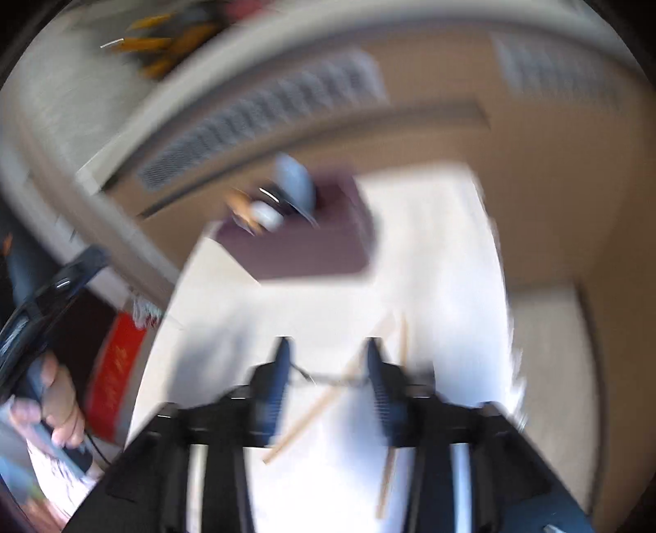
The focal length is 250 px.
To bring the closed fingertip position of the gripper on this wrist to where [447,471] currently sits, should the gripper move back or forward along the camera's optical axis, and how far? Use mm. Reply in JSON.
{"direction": "back", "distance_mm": 87}

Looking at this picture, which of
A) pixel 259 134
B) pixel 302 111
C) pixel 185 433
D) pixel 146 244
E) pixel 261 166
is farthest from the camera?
pixel 146 244

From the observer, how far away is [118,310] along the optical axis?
1.464m

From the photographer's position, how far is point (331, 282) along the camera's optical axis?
0.306 m

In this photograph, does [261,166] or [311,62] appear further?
[261,166]

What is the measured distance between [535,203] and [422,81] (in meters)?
0.314

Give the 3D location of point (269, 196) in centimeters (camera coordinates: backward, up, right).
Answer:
(-27.0, 9.1, -6.5)

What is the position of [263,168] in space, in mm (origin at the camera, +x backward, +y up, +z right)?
(-433, 203, -120)

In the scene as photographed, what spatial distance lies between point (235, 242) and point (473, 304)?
267 mm

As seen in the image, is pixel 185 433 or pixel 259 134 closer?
pixel 185 433

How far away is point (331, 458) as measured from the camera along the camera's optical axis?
185 millimetres

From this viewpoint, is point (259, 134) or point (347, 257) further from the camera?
point (259, 134)

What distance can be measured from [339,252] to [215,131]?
33.6 centimetres

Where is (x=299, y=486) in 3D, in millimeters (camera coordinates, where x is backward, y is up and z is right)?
(-175, -195, -25)

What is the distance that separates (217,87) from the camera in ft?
0.969

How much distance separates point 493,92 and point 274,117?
1.126 feet

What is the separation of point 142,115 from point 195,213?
292 mm

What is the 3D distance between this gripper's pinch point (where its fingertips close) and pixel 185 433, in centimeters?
8.4

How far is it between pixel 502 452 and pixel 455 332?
0.575ft

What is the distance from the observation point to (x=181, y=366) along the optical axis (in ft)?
1.054

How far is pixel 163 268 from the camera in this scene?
736 millimetres

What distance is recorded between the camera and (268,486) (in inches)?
7.18

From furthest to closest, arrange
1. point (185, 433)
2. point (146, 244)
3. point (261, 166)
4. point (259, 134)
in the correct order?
point (146, 244), point (261, 166), point (259, 134), point (185, 433)

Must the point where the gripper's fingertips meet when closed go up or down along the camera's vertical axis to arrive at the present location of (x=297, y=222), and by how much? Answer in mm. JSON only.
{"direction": "up", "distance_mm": 88}

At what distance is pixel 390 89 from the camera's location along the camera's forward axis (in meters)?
0.277

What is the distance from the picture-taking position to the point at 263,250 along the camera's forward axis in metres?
0.288

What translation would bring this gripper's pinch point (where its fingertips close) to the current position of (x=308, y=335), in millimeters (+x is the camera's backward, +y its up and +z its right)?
(-145, -28, -21)
